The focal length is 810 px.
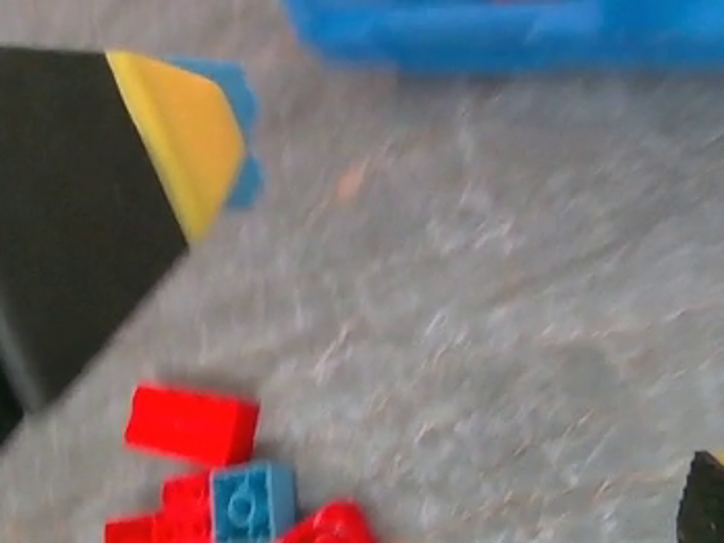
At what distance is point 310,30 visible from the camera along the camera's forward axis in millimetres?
360

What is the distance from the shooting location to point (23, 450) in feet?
1.51

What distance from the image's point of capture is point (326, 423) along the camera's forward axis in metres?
0.38

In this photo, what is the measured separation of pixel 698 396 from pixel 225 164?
8.82 inches

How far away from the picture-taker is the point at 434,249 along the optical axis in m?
0.37

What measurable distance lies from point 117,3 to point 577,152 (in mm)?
336

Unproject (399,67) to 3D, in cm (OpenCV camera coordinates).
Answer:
(1.9, -10.3, 40.4)

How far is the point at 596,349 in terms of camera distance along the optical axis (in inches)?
12.93

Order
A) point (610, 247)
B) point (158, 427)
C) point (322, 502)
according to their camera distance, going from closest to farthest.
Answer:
1. point (610, 247)
2. point (322, 502)
3. point (158, 427)

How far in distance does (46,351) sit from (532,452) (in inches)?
9.81

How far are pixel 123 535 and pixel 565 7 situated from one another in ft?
1.00

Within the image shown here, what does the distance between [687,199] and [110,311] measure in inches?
10.33

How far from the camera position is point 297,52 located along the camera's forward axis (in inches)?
17.22

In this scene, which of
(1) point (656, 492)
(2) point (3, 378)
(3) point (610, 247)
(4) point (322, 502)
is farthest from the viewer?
(4) point (322, 502)

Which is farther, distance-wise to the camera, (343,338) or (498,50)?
(343,338)

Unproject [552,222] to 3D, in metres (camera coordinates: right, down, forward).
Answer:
(0.080, -0.021, 0.348)

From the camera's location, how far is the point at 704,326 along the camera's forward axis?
0.31 metres

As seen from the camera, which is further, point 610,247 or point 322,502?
point 322,502

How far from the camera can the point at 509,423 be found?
338 mm

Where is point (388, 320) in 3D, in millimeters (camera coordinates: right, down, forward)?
(12, 21, 373)

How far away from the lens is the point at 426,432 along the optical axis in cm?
35.3

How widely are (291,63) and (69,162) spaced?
33.2cm

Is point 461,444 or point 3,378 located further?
point 461,444
